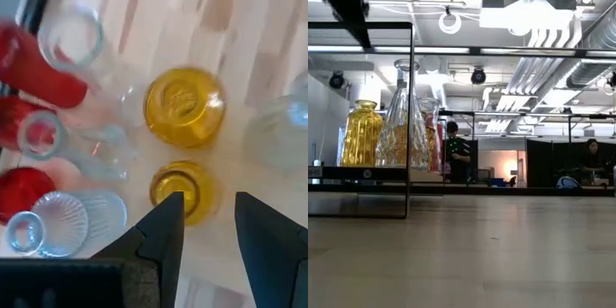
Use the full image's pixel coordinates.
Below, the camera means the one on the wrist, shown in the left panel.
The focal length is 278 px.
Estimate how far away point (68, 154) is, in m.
0.225
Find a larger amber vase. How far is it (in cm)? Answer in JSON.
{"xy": [186, 106], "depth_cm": 21.8}
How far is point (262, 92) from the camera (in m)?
0.354
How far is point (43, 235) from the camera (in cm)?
19.4
